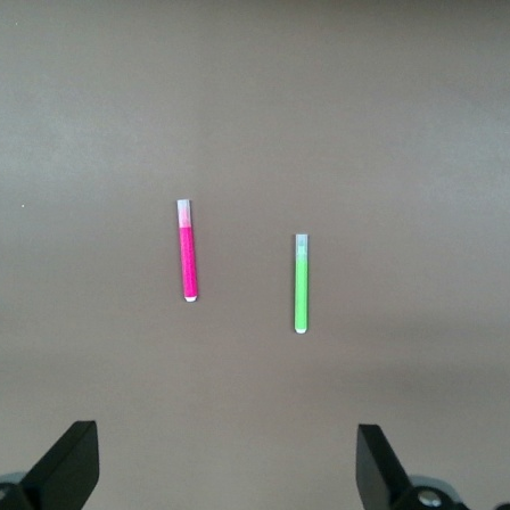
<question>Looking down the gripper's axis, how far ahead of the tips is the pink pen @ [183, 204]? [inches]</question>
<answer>16.6 in</answer>
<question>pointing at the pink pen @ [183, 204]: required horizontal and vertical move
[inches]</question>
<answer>Left 3.3 in, up 4.1 in</answer>
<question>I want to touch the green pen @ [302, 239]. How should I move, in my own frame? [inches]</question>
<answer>Right 2.7 in, up 2.3 in, forward 16.7 in</answer>
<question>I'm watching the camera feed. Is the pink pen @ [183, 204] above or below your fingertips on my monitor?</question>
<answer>Above</answer>
